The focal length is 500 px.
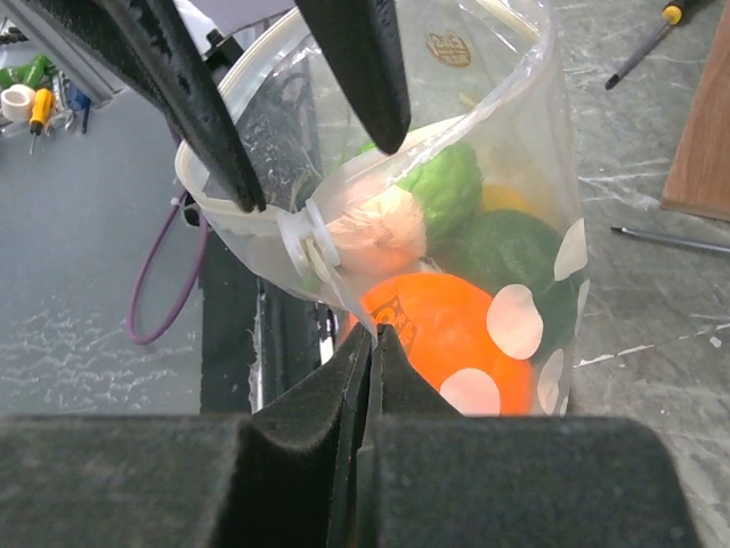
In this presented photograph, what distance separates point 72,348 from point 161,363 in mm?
112

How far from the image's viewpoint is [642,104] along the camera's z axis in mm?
422

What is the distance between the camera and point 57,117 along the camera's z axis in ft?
2.366

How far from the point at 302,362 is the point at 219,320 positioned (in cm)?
9.5

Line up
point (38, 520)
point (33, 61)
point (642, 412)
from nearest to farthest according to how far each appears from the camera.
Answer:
point (38, 520)
point (642, 412)
point (33, 61)

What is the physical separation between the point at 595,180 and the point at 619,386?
0.174 metres

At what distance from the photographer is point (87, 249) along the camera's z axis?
22.02 inches

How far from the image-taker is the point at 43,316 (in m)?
0.528

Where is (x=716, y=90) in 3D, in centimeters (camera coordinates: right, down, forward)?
(29.2, -15.2, 39.0)

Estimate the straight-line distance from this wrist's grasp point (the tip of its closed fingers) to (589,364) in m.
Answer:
0.240

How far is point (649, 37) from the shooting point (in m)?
0.458

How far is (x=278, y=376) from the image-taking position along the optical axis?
1.325ft

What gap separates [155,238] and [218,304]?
134mm

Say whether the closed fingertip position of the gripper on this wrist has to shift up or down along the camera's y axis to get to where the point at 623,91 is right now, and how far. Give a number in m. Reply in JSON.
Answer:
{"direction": "up", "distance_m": 0.184}

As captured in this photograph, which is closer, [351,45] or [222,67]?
[351,45]

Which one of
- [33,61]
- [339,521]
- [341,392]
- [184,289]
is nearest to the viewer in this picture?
[339,521]

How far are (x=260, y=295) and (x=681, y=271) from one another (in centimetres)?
33.8

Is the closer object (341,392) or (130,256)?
(341,392)

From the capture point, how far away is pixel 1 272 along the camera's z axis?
1.931 ft

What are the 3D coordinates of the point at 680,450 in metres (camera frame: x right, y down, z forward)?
(0.192, 0.107, 0.289)

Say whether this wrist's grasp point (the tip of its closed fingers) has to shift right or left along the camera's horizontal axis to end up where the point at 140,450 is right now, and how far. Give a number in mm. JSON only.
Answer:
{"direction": "left", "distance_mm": 18}

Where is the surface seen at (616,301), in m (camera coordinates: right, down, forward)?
(0.181, 0.020, 0.345)

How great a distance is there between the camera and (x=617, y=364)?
325 millimetres

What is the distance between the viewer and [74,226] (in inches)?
23.12

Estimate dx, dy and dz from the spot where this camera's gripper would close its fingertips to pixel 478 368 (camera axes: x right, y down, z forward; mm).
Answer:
(33, 12, 7)

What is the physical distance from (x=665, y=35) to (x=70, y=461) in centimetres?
57.3

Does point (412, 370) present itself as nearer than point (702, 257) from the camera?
Yes
